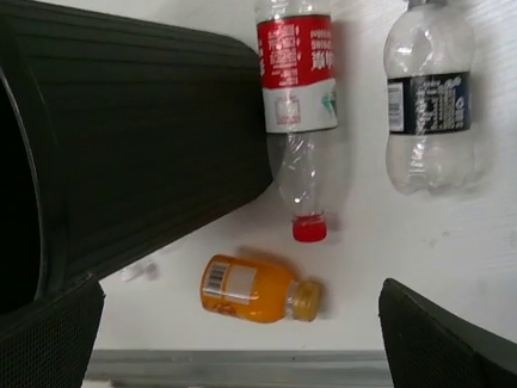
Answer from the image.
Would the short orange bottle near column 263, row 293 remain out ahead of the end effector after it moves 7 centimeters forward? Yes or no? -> yes
